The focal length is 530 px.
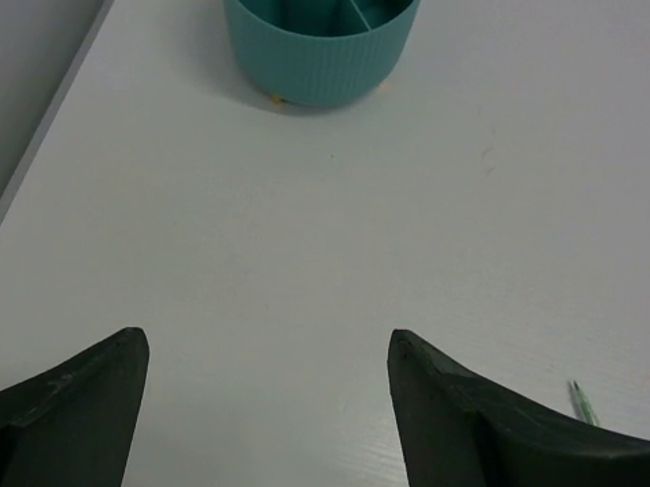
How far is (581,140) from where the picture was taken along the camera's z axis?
0.46 metres

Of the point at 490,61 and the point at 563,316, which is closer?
the point at 563,316

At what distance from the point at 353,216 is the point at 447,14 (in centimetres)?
22.4

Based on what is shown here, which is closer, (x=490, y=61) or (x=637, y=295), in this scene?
(x=637, y=295)

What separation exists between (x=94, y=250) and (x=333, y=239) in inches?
7.14

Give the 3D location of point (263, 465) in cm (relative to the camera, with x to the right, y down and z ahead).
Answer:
(-4.0, 14.7, 34.0)

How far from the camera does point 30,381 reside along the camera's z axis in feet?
0.32

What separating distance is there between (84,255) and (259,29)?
0.680 feet

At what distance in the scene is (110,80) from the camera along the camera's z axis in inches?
17.73

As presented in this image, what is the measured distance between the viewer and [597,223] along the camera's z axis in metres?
0.43

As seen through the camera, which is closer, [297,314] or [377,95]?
[297,314]

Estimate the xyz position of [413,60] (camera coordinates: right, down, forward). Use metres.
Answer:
(0.076, -0.159, 0.480)

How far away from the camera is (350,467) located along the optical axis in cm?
34.4

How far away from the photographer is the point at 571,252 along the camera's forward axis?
41.8 centimetres

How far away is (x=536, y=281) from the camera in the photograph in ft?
1.33

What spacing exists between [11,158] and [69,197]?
0.14m

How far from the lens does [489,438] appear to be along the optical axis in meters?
0.08

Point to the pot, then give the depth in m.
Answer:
[323, 18], 0.403 m
